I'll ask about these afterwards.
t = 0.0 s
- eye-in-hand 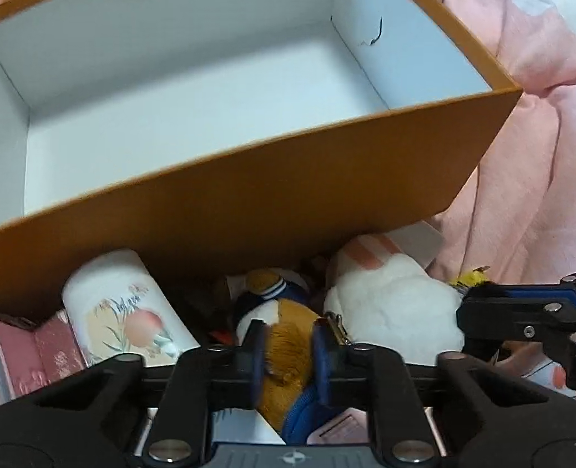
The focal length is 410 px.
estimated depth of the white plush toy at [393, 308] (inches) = 8
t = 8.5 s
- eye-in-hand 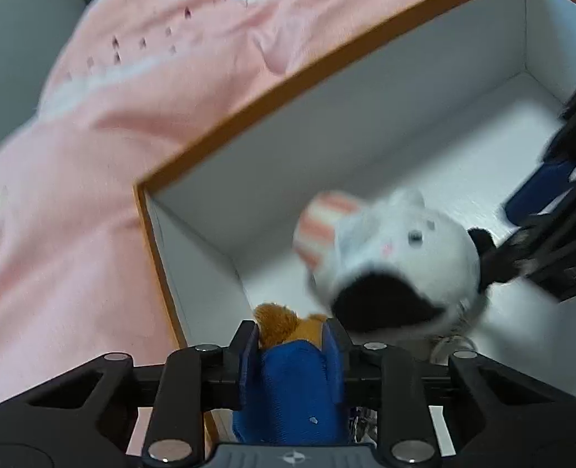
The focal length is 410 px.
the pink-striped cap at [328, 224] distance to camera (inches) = 9
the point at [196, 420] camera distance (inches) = 3
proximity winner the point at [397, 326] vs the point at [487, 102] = point at [397, 326]
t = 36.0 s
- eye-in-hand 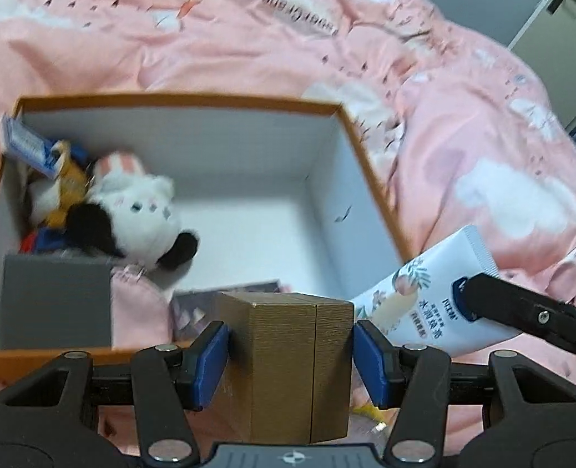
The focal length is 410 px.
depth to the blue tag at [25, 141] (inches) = 10
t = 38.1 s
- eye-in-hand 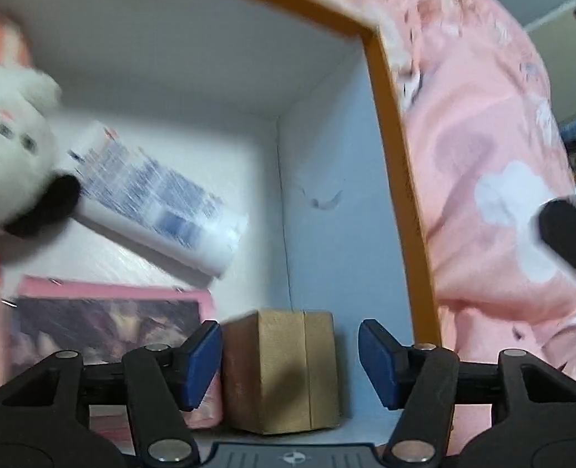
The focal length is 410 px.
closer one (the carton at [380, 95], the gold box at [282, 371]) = gold box
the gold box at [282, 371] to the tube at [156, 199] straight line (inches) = 5
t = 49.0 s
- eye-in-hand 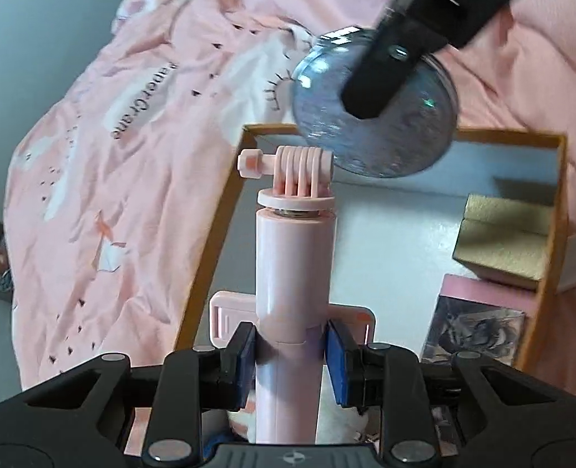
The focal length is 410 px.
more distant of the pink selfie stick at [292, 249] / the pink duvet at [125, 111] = pink duvet
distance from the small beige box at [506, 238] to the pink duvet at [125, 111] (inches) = 25
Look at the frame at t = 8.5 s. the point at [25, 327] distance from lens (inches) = 8
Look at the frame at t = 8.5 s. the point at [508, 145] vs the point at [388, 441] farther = point at [508, 145]
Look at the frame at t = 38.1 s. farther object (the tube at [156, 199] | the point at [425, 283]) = tube at [156, 199]
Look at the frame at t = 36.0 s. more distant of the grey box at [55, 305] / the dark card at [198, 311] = dark card
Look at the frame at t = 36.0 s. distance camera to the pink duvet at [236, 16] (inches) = 26
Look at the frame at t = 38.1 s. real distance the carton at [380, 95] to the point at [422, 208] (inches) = 6
